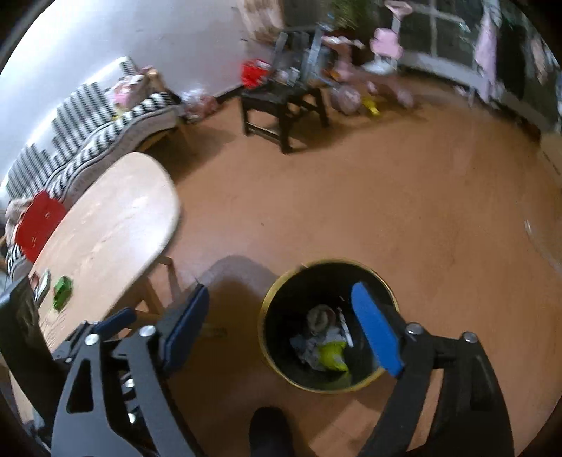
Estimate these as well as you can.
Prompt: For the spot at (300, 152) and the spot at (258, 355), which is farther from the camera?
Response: The spot at (300, 152).

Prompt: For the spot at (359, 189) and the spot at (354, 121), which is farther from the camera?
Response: The spot at (354, 121).

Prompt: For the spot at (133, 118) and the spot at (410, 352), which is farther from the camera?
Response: The spot at (133, 118).

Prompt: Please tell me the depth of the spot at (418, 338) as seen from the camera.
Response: 67 millimetres.

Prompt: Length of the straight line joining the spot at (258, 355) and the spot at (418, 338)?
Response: 578 millimetres.

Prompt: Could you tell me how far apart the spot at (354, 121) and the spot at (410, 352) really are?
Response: 1353 millimetres.

